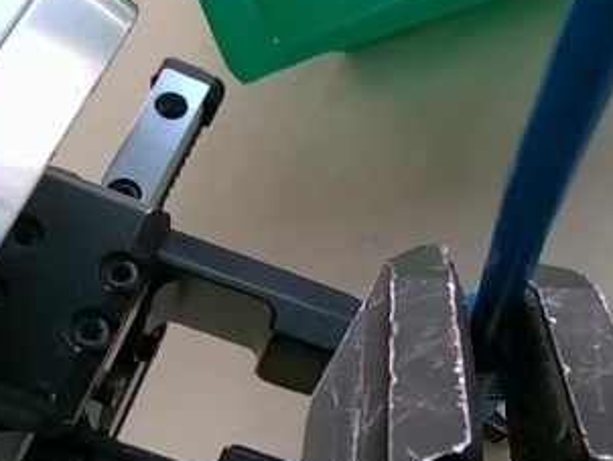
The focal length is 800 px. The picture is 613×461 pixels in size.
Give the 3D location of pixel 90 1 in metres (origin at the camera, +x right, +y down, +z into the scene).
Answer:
(-0.027, -0.029, 0.106)

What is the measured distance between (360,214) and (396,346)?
0.417 ft

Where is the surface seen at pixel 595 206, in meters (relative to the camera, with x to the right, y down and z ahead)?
(0.060, -0.005, 0.161)

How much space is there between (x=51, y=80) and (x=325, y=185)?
11.7 cm

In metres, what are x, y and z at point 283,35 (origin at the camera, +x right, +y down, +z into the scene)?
(-0.006, -0.052, 0.219)

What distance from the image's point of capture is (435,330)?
7.5 centimetres

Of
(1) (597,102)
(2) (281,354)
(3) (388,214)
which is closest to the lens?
(1) (597,102)

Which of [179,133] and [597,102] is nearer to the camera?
[597,102]

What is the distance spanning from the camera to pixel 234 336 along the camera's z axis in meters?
0.142

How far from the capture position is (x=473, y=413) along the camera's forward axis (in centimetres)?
6.5

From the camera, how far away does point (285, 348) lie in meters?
0.135

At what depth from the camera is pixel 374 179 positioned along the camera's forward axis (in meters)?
0.202

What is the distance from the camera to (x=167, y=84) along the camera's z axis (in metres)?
0.168

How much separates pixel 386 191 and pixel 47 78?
110mm

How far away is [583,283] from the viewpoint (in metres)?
0.082

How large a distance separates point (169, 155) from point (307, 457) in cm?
10.3

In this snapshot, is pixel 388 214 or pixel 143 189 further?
pixel 388 214

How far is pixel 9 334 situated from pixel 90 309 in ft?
0.036

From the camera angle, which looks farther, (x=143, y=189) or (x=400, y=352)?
(x=143, y=189)

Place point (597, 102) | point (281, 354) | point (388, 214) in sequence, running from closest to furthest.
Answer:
point (597, 102)
point (281, 354)
point (388, 214)

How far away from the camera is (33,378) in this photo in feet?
0.379

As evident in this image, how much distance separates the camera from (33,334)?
0.117 m
